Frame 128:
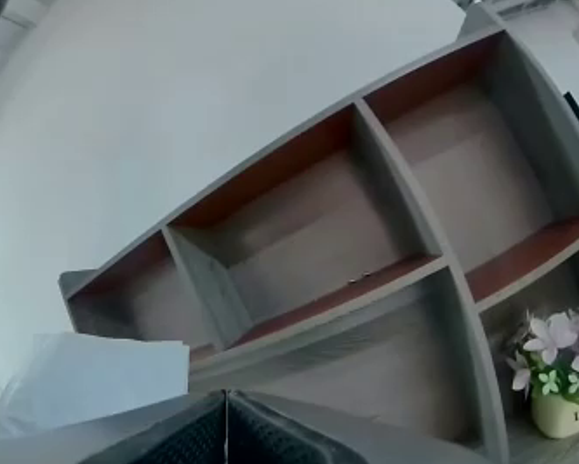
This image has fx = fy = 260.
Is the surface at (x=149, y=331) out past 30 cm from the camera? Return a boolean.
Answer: true
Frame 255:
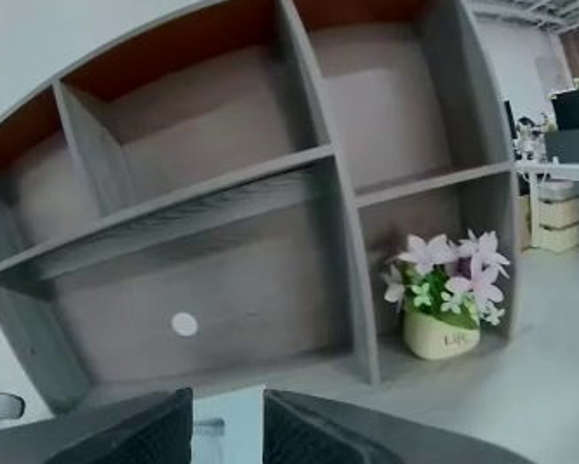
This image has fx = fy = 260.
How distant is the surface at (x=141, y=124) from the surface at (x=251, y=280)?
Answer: 33.3 cm
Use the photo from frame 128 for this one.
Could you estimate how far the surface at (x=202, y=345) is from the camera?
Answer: 47.4 cm
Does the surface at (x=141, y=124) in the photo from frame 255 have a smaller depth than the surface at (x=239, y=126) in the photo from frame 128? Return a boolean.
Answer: true
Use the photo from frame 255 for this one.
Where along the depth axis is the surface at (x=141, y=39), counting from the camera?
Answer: 26.5 cm
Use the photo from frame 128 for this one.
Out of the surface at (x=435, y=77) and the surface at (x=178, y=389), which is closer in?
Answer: the surface at (x=178, y=389)
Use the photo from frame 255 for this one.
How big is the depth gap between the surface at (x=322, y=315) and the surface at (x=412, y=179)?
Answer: 10.5 cm
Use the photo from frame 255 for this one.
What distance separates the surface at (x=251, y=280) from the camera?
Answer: 45.0 cm
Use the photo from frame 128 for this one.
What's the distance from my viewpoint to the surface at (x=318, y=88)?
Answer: 46.1 cm
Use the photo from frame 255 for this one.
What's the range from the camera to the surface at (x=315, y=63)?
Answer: 28.5 cm
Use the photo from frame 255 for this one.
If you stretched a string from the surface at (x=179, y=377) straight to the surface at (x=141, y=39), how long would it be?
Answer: 58.5 cm
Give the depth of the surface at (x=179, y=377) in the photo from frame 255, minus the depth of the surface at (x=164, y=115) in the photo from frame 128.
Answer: -7.8 cm
